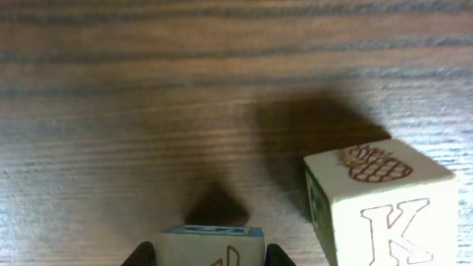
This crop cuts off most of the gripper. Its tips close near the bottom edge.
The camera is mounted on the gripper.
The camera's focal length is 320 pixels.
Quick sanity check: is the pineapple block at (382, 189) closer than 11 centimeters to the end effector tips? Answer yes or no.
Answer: Yes
